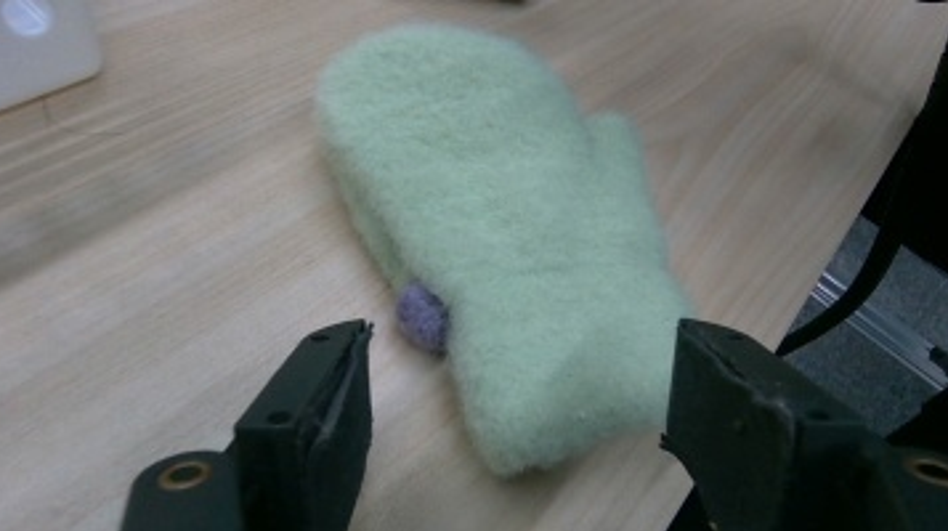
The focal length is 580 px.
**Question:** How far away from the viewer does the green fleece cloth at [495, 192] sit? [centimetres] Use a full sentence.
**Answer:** In this image, the depth of the green fleece cloth at [495, 192] is roughly 13.2 cm.

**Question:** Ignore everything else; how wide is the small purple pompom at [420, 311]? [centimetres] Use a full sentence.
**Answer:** The width of the small purple pompom at [420, 311] is 1.3 cm.

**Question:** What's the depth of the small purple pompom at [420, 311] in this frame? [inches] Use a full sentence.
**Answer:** The small purple pompom at [420, 311] has a depth from the camera of 4.8 in.

